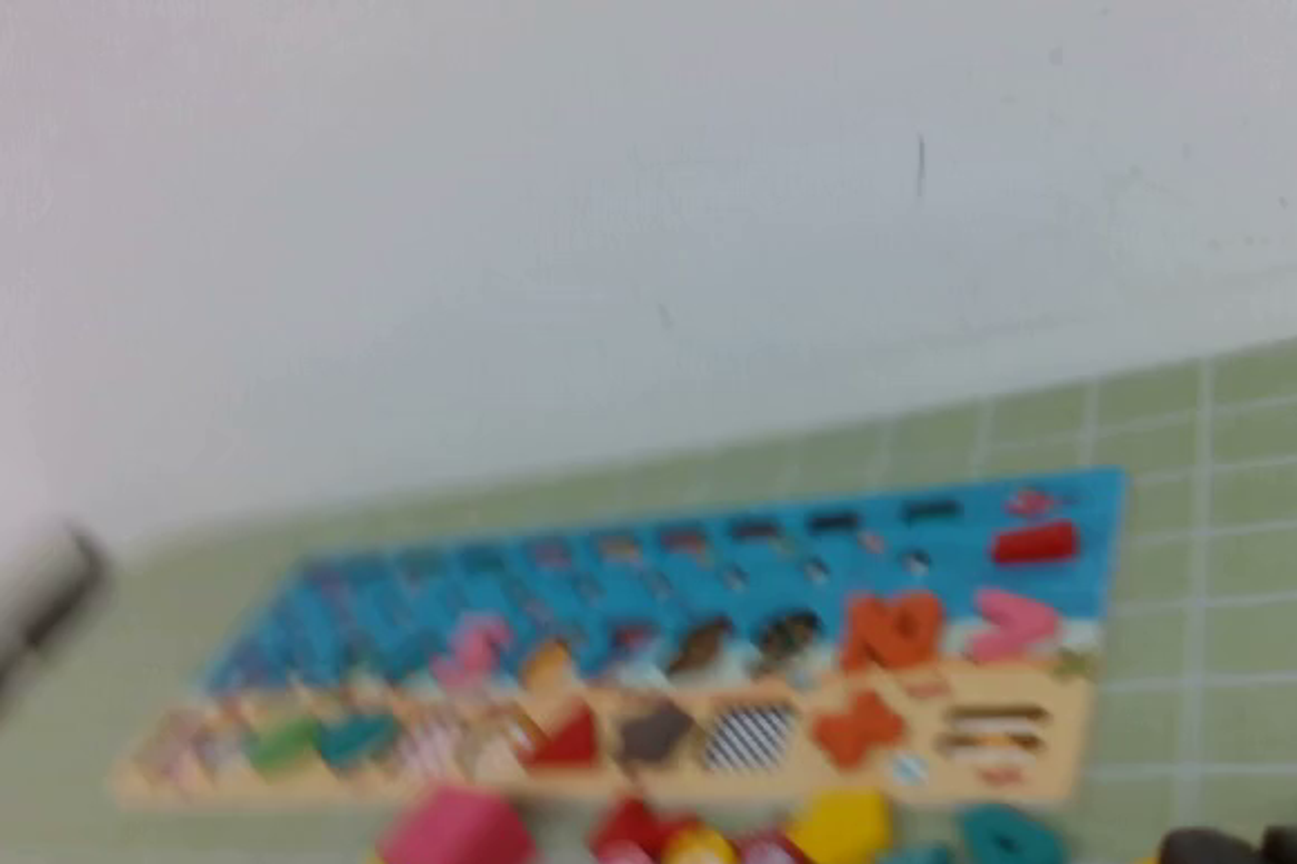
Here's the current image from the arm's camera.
**Question:** Planning a pinch grasp on the yellow block at (840, 831): how wide is it? Answer in inches. Tell me briefly.
**Answer:** Looks like 1.2 inches.

**Question:** Quick one: depth of the yellow block at (840, 831)? Answer in inches. Tell me briefly.
**Answer:** That's 16.5 inches.

